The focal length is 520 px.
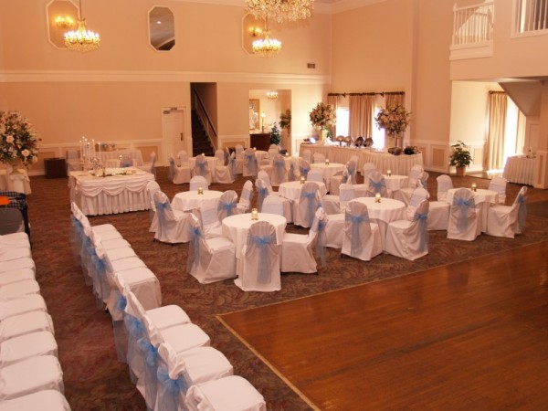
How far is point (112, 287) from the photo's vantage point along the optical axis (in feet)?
16.4

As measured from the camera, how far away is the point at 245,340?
5254 millimetres

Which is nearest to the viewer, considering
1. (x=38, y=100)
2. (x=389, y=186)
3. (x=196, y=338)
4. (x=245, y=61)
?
(x=196, y=338)

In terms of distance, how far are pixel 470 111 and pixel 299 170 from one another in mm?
6998

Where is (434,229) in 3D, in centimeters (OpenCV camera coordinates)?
(297, 45, 957)

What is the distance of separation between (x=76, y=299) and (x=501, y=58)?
31.9ft

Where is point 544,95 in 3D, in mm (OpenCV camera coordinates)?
(7089, -2881, 13508)

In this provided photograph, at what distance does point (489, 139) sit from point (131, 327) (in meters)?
15.8

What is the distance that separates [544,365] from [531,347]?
1.23 feet

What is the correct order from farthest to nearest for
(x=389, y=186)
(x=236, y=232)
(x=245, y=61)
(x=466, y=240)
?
(x=245, y=61), (x=389, y=186), (x=466, y=240), (x=236, y=232)

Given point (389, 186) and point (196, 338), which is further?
point (389, 186)

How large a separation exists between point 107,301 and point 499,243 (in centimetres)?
642

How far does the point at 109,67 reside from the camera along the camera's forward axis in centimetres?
1711

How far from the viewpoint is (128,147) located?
17766mm

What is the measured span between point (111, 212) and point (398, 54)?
11.4 meters

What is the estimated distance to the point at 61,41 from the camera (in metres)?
16.2

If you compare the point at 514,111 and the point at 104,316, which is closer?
the point at 104,316

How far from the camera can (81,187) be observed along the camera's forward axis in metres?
10.6

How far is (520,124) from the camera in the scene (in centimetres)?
1725

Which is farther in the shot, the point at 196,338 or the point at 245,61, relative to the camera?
the point at 245,61

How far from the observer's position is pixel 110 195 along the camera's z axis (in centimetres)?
1086

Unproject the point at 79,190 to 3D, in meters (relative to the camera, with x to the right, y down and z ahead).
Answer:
(-4.04, -0.31, 10.75)

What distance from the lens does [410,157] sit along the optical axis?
48.5ft
